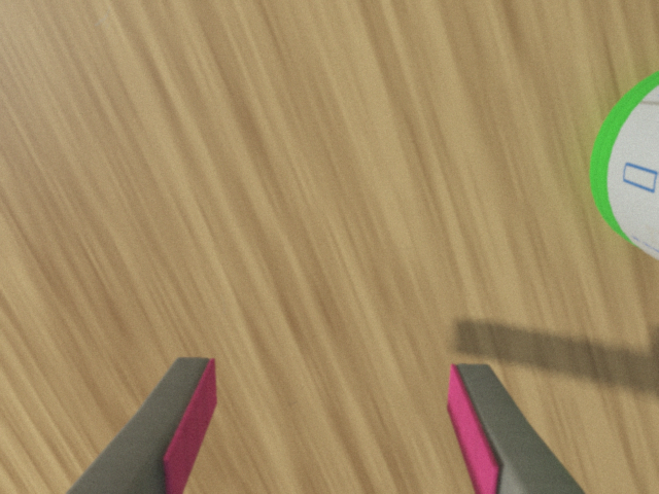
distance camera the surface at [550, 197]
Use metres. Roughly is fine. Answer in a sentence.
The surface at [550, 197] appears at a camera distance of 0.20 m.
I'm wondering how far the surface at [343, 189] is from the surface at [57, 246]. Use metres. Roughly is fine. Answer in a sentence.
A string stretched from the surface at [57, 246] to the surface at [343, 189] would measure 0.11 m.
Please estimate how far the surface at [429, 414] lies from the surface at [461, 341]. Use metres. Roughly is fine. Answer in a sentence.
The real-world distance between the surface at [429, 414] and the surface at [461, 341] is approximately 0.04 m.
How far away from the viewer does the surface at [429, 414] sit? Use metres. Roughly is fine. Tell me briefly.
The scene depth at the surface at [429, 414] is 0.23 m.
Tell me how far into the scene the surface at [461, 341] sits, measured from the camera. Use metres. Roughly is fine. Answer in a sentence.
The surface at [461, 341] lies at roughly 0.21 m from the camera.
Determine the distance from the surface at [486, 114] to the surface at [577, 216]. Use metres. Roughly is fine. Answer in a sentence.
The vector from the surface at [486, 114] to the surface at [577, 216] has a length of 0.05 m.
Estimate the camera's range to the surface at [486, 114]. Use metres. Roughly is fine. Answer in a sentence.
The picture puts the surface at [486, 114] at a depth of 0.19 m.
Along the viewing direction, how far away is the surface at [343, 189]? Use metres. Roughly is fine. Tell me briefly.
The surface at [343, 189] sits 0.20 m from the camera.
